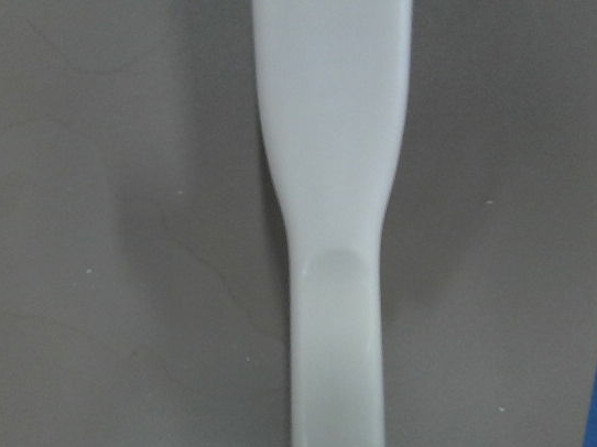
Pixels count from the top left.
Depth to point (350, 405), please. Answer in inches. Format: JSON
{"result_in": 5.1}
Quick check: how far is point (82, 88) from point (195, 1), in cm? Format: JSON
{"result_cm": 5.1}
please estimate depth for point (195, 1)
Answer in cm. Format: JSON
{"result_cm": 17.7}
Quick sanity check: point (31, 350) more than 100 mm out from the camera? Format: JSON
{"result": true}
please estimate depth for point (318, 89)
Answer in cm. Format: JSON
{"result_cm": 12.9}
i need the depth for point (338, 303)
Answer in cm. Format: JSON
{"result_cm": 13.3}
